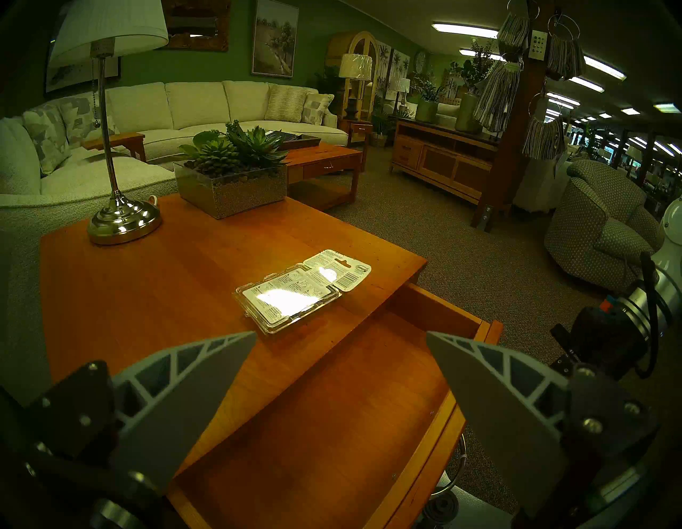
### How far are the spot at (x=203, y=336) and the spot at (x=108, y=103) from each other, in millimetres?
2775 mm

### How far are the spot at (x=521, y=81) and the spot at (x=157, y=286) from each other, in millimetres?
2399 mm

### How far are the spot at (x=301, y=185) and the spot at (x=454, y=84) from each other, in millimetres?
4377 mm

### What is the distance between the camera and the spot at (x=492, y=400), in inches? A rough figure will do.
3 in

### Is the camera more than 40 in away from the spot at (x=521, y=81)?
Yes

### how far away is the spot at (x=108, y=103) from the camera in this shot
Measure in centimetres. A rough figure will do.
173 cm

